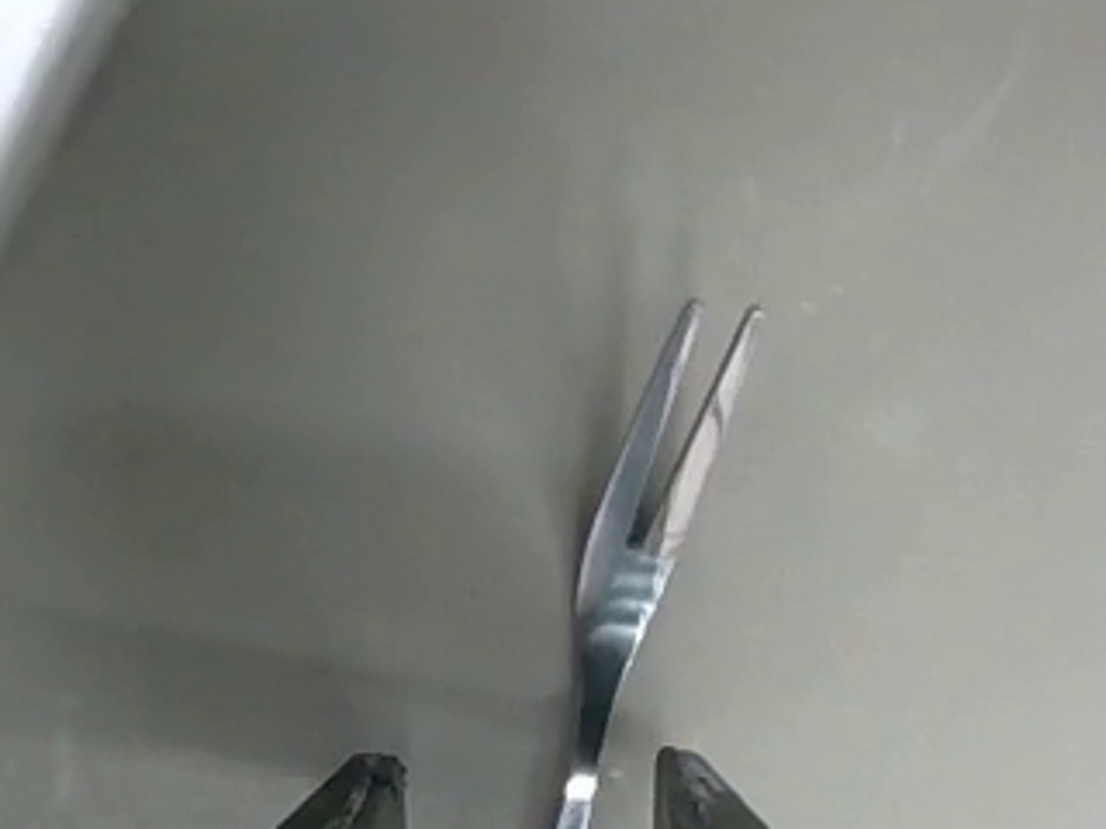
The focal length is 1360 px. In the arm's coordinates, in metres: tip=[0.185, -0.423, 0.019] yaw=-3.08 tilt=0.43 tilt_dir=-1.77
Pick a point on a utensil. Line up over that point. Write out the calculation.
Utensil: pixel (641, 526)
Spot straight below the gripper: (517, 756)
Error right in the picture ≈ 0.014 m
Error up in the picture ≈ 0.028 m
Picture right, in the arm's axes = (cos(yaw), sin(yaw)) = (cos(-3.08), sin(-3.08)) = (-0.998, -0.062)
Picture up, in the arm's axes = (-sin(yaw), cos(yaw)) = (0.062, -0.998)
Move = error right × picture right + error up × picture up = 0.014 × (-0.998, -0.062) + 0.028 × (0.062, -0.998) = (-0.012, -0.029) m
Target = tip + move = (0.185, -0.423) + (-0.012, -0.029) = (0.173, -0.452) m
Length of the move = √((-0.012)² + (-0.029)²) = 0.031 m
Lined up already (within 0.02 m)? 0.031 ≥ 0.02, so no
